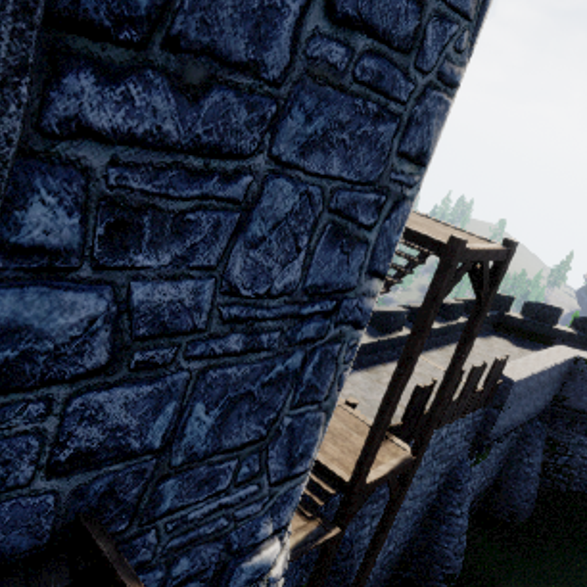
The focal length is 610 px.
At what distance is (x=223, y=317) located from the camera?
3742 millimetres

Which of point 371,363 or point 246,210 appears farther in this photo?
point 371,363

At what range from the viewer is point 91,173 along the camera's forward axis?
2.59 meters

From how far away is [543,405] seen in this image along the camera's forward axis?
97.8 feet

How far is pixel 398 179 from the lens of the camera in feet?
15.2

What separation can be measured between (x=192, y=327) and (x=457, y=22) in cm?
277

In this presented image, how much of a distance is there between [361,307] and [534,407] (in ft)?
84.7

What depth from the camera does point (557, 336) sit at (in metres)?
34.5

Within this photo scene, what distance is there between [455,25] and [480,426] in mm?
22475

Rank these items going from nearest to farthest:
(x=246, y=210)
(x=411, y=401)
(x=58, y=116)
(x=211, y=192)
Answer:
(x=58, y=116)
(x=211, y=192)
(x=246, y=210)
(x=411, y=401)

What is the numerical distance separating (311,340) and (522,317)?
3182cm

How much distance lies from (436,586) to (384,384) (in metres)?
8.98

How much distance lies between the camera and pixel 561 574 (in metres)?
27.7

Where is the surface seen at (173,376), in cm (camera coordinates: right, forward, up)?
(-73, 362, -50)

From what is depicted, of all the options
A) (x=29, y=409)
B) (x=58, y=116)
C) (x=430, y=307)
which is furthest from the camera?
(x=430, y=307)

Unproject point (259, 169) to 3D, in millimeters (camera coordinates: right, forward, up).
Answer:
(-201, 3420, 693)

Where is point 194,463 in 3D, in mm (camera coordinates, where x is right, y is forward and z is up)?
(-696, 4192, -1167)

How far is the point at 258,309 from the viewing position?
3984 mm

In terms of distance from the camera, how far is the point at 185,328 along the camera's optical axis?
3512 mm

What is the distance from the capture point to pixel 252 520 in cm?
525

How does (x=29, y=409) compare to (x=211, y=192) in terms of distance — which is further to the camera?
(x=211, y=192)

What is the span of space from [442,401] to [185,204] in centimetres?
1384

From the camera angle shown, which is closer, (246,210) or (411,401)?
(246,210)
